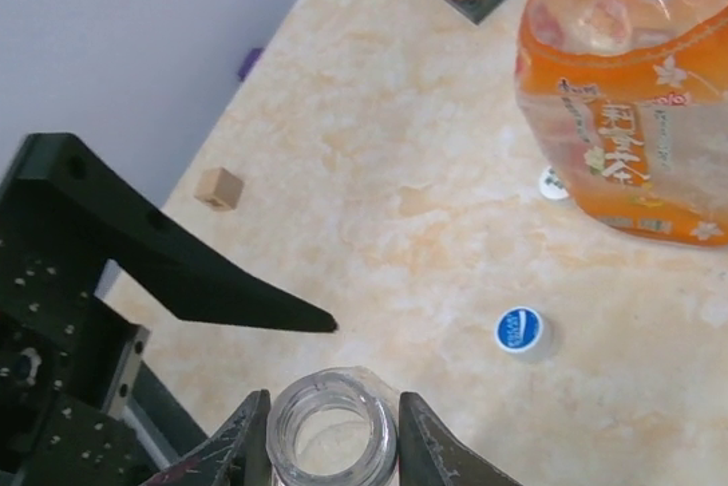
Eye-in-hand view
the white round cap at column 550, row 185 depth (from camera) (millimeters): 359
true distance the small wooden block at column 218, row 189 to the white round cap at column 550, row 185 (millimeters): 322
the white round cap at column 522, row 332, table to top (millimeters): 16
